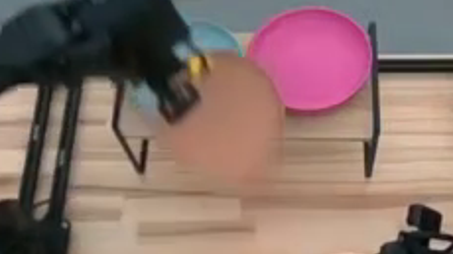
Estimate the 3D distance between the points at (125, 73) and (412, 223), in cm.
42.4
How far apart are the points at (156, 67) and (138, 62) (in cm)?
4.0
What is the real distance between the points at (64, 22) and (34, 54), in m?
0.051
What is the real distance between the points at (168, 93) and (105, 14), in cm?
14.7
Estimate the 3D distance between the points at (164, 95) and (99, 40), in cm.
14.5
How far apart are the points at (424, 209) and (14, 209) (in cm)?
58.3
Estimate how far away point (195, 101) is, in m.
0.796
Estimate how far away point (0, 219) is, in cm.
88.0
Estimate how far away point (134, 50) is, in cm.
75.9
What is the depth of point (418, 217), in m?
0.858
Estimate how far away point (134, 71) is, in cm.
77.1
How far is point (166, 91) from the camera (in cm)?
80.3
